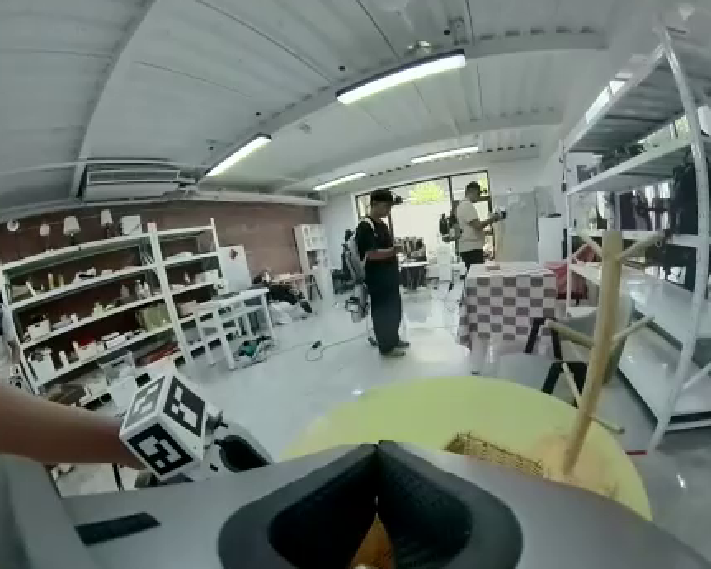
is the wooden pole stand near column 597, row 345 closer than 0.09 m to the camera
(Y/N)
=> N
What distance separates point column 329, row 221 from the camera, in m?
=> 5.585 m
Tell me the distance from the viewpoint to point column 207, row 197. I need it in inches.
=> 159.0 in
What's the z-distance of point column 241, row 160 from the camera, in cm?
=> 385.6 cm
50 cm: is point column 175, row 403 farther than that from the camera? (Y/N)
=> N
